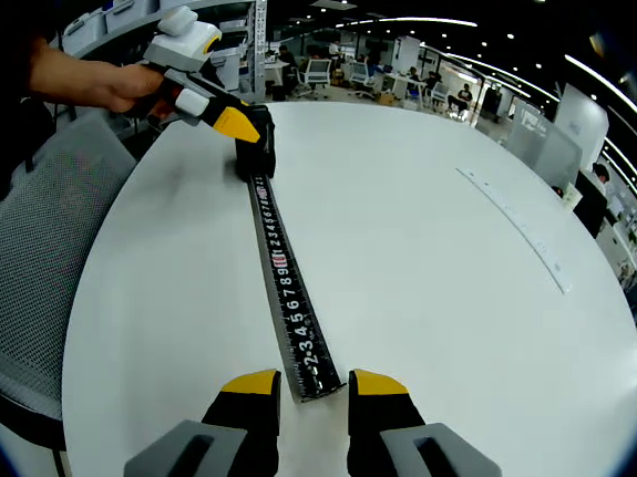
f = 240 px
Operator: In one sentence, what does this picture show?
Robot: A tape measure is pulled out across a white table between two yellow-tipped grippers, with an office in the background.
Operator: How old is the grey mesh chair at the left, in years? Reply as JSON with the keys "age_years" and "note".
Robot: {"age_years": null, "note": "The chair's age can't be told from a photo."}
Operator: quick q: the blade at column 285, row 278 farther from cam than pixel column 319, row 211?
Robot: No.
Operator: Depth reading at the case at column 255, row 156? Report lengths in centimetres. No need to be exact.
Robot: Approx. 25 cm.
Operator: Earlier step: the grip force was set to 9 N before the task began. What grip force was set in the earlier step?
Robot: 9 N
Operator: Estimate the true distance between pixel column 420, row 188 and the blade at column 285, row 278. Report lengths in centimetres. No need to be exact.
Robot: Approx. 23 cm.
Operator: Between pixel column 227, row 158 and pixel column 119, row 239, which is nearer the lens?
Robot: Pixel column 119, row 239.
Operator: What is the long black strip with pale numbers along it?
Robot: It is the blade of a tape measure.
